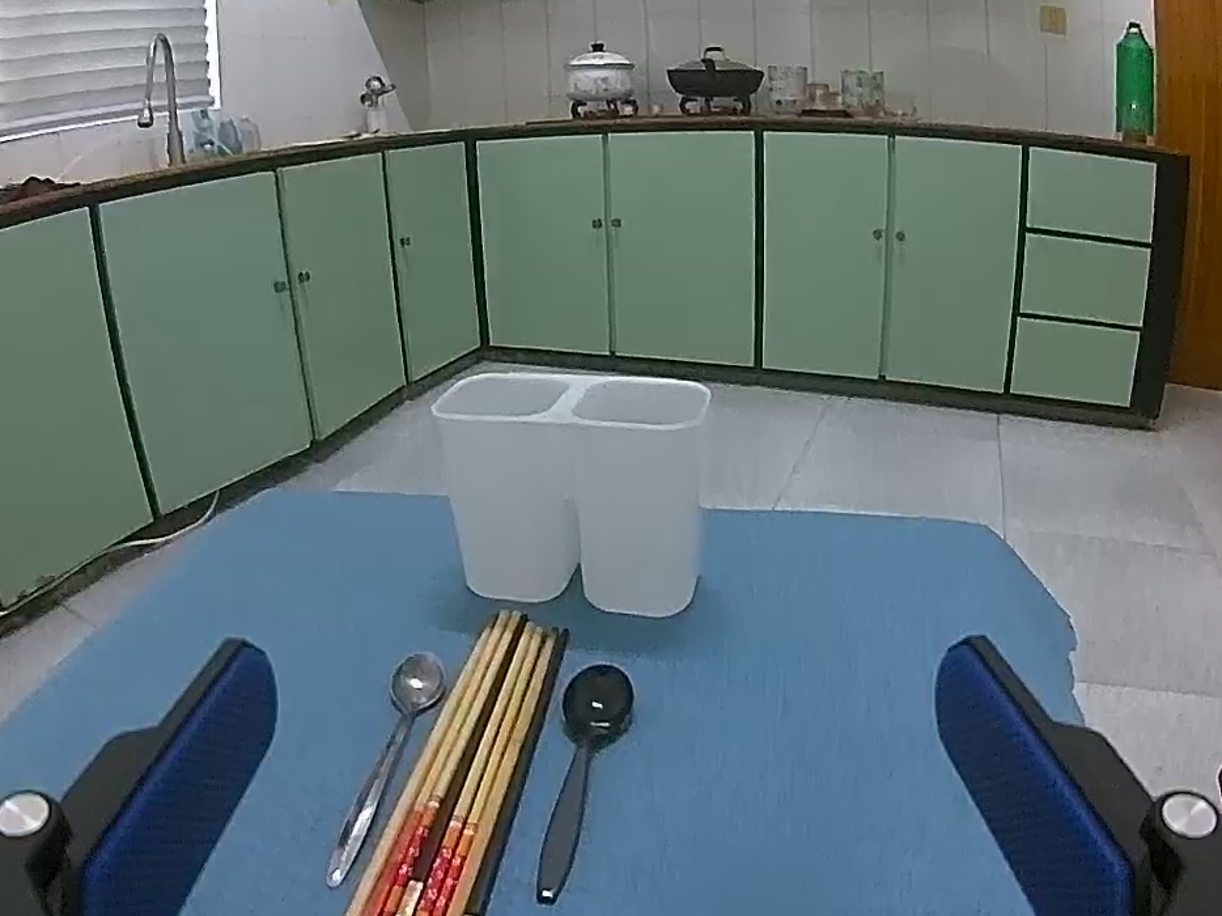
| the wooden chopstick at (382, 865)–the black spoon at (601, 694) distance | 13cm |
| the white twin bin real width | 14cm |
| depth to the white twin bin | 43cm |
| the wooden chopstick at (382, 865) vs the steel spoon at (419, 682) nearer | the wooden chopstick |
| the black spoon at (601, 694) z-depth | 36cm |
